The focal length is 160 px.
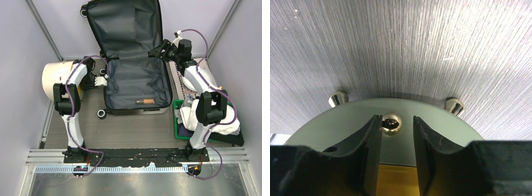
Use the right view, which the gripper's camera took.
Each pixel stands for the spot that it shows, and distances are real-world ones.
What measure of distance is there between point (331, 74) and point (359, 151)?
0.150 meters

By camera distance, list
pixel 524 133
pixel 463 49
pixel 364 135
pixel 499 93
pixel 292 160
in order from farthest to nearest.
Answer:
pixel 524 133
pixel 499 93
pixel 463 49
pixel 364 135
pixel 292 160

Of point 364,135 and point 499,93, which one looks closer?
point 364,135

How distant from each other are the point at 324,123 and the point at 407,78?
10.3 cm

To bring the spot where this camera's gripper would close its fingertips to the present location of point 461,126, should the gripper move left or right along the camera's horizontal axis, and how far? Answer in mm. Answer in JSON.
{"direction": "right", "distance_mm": 66}

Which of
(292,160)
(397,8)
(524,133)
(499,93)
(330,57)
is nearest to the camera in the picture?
(292,160)

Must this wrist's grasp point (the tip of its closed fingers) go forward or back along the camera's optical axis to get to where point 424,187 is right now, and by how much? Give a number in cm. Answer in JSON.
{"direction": "back", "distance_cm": 6.1}

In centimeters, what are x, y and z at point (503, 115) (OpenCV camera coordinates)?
(15.1, 2.4, 23.4)

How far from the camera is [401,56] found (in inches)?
6.49

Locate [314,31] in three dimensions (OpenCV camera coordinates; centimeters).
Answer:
(-8.2, -6.3, 15.0)

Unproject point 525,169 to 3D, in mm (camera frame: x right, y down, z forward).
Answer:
(25, 14, 32)

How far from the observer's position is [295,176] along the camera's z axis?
31mm

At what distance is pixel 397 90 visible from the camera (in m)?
0.210

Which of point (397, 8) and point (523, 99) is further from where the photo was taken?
point (523, 99)

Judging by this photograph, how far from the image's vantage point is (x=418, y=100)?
0.222 meters

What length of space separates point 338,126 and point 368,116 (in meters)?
0.031

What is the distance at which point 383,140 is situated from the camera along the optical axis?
15.3 cm

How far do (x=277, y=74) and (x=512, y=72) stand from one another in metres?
0.278

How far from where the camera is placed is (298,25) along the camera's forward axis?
0.146 m

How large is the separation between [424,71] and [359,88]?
0.289 ft

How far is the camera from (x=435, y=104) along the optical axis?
22.7cm

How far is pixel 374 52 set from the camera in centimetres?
16.4

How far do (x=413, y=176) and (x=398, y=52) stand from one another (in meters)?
0.116

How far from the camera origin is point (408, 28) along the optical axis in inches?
5.53

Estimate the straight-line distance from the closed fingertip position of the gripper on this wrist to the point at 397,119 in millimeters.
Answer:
8

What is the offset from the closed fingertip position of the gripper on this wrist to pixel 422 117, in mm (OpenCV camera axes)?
(25, 1, 18)

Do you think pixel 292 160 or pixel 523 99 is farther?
pixel 523 99
